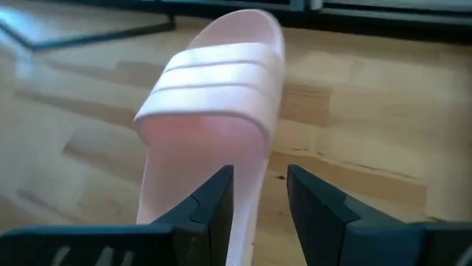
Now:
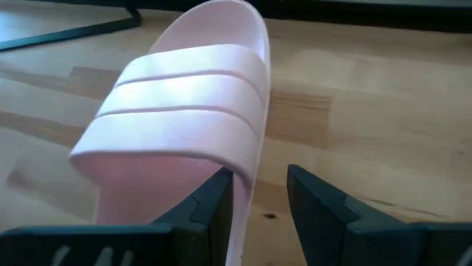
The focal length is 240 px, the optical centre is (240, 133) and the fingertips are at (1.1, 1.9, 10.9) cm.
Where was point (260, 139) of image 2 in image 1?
[276, 110]
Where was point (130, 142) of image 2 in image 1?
[183, 106]
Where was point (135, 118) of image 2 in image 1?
[184, 91]
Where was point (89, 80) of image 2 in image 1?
[133, 72]
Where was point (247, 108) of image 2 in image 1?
[267, 87]
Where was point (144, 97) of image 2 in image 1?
[190, 78]
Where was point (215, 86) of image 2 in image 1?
[244, 70]
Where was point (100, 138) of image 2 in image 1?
[160, 103]
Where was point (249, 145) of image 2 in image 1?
[270, 112]
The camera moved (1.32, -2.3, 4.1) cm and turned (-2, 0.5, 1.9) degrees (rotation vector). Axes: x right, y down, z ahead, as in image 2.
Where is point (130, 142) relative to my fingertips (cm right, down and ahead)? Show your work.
Same point in image 1: (183, 106)
Lens distortion: small
Corrected for the turn = (183, 106) rotated by (2, -0.5, -1.9) degrees = (180, 99)
Disparity in x = 180 - 130 = 50 px
Pixels from centre = 180 - 240 = -60 px
Depth = (focal length × move right - pixels from centre × move ahead) / disparity = (240 × 1.32 - (-60) × 4.1) / 50 = (316.8 - (-246)) / 50 = 562.8 / 50 = 11.3 cm
Right of the camera = (x - centre x) × depth / focal length = (130 - 240) × 11.3 / 240 = -5.2 cm
Down from the camera = (y - centre y) × depth / focal length = (142 - 133) × 11.3 / 240 = 0.4 cm
From the fingertips = (right, down, depth) - fingertips = (-5.2, 0.4, 11.3) - (1.1, 1.9, 10.9) = (-6.3, -1.5, 0.4) cm
If I closed now, would that point be between the fingertips? no
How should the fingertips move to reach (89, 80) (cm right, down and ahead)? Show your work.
Same point in image 1: (133, 72)
Lens distortion: small
Corrected for the turn = (133, 72) rotated by (2, -0.5, -1.9) degrees = (127, 66)
Disparity in x = 127 - 89 = 38 px
Pixels from centre = 127 - 240 = -113 px
Depth = (focal length × move right - pixels from centre × move ahead) / disparity = (240 × 1.32 - (-113) × 4.1) / 38 = (316.8 - (-463.3)) / 38 = 780.1 / 38 = 20.5 cm
Right of the camera = (x - centre x) × depth / focal length = (89 - 240) × 20.5 / 240 = -12.9 cm
Down from the camera = (y - centre y) × depth / focal length = (80 - 133) × 20.5 / 240 = -4.5 cm
From the fingertips = (right, down, depth) - fingertips = (-12.9, -4.5, 20.5) - (1.1, 1.9, 10.9) = (-14.0, -6.4, 9.6) cm
If I closed now, would that point be between the fingertips? no
